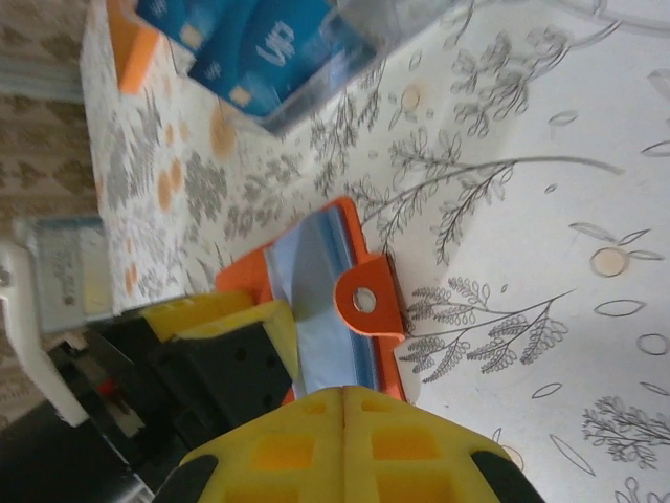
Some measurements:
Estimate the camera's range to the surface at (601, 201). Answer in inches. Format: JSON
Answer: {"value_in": 4.3}
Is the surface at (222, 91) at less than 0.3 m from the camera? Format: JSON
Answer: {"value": true}
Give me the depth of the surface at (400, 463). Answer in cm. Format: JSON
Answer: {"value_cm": 6.1}
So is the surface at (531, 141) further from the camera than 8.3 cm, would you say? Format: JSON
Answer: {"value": true}
